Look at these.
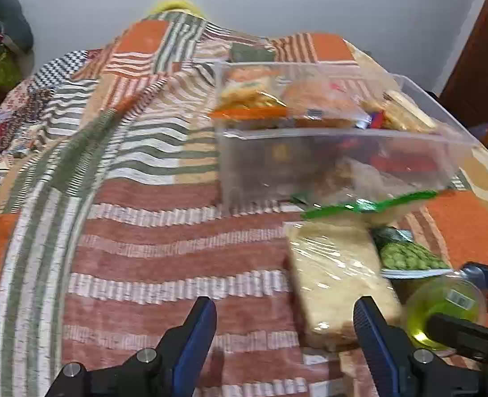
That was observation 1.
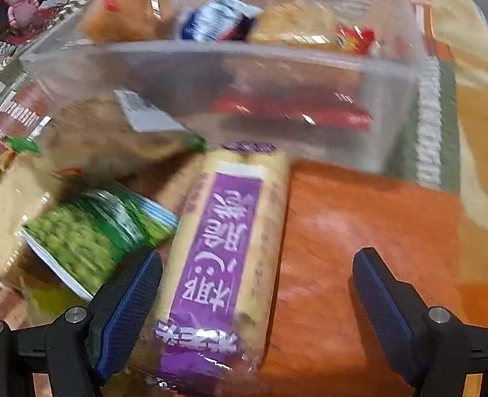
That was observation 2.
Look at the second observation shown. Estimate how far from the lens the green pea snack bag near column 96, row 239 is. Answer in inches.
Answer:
4.8
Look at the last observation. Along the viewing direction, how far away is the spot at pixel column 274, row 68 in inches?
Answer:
4.8
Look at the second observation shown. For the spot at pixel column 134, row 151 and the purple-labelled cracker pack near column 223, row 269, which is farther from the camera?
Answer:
spot at pixel column 134, row 151
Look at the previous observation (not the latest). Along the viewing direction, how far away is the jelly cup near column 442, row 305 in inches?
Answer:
4.6
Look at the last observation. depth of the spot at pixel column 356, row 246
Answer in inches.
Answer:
5.4
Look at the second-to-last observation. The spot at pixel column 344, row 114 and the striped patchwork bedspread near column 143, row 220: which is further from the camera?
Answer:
striped patchwork bedspread near column 143, row 220
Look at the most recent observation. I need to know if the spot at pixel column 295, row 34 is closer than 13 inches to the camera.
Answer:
yes
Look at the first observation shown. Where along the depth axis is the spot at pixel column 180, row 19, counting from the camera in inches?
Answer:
26.6
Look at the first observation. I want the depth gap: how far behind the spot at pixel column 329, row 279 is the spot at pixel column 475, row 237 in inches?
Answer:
2.1
